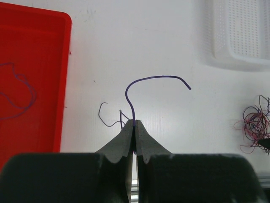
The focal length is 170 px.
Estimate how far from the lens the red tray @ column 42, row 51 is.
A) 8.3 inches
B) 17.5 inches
B) 17.5 inches
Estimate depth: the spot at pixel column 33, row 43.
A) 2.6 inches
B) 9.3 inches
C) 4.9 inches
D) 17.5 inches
D) 17.5 inches
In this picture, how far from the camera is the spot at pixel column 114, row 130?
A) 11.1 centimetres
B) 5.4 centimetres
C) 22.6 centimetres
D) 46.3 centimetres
D) 46.3 centimetres
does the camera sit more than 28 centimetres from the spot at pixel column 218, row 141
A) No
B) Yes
B) Yes
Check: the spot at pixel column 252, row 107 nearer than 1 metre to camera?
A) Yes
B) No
A) Yes
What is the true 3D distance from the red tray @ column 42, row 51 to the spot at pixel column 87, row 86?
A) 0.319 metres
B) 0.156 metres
B) 0.156 metres
